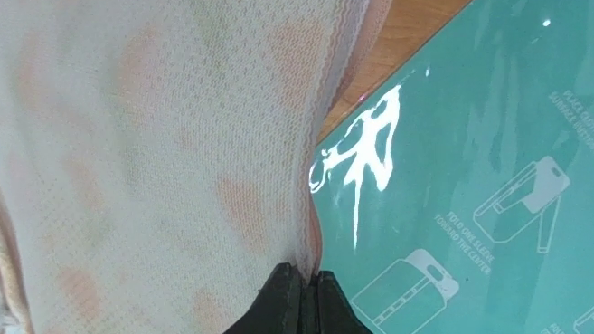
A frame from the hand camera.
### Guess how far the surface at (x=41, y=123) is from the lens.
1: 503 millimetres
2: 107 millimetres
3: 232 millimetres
3

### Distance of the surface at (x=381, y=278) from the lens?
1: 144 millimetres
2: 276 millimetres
2

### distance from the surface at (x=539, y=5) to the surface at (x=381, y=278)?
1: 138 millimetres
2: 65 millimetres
1

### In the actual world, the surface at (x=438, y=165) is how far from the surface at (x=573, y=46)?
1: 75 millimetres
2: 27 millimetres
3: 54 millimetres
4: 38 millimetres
1

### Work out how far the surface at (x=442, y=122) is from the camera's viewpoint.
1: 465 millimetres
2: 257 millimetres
2

